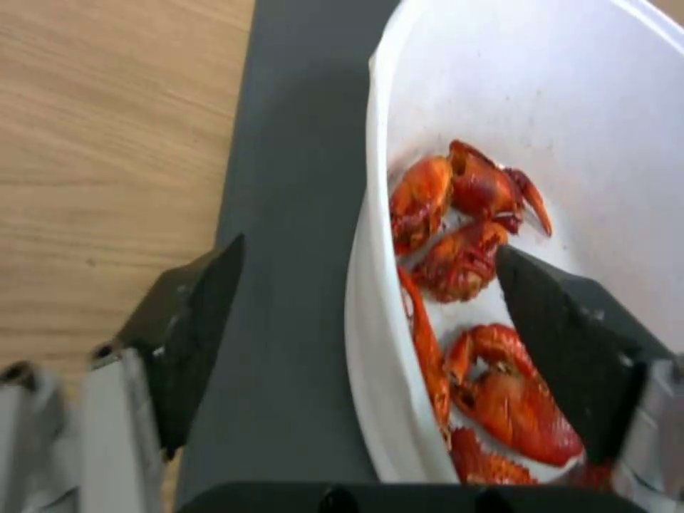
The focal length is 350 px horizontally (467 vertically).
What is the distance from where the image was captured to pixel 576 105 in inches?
7.37

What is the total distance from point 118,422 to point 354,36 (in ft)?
0.77

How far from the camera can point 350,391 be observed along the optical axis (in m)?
0.17

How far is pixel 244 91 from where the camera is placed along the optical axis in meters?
0.20

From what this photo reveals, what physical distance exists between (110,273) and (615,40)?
0.25 m

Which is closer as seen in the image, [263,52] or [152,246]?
[152,246]

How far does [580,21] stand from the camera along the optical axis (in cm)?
16.8

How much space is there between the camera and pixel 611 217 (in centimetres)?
19.8

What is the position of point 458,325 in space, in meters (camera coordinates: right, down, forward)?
(0.062, 0.027, 0.183)

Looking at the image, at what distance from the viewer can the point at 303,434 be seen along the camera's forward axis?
15.3 centimetres

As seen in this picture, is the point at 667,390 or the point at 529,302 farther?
the point at 529,302

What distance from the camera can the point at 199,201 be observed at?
0.18 meters

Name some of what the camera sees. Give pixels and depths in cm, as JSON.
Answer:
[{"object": "shells", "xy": [471, 286], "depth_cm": 17.6}, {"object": "mat", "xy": [285, 214], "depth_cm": 18.5}]

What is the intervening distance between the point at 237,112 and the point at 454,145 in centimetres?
12.6

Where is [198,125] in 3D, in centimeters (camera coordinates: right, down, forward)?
(-7.9, -5.5, 19.0)

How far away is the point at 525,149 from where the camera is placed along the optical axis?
0.21 m

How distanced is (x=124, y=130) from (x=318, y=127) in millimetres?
105

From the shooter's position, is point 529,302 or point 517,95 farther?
point 517,95
